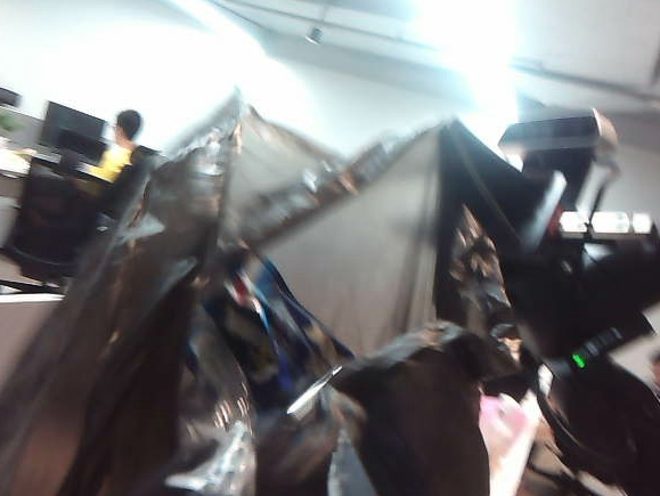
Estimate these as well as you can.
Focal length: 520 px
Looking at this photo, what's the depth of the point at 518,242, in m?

0.290

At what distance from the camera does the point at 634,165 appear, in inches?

174.0

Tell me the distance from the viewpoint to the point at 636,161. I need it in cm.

440.9

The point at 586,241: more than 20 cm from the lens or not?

Yes

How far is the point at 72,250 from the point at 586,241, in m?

3.537

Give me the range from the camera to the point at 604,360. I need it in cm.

34.5

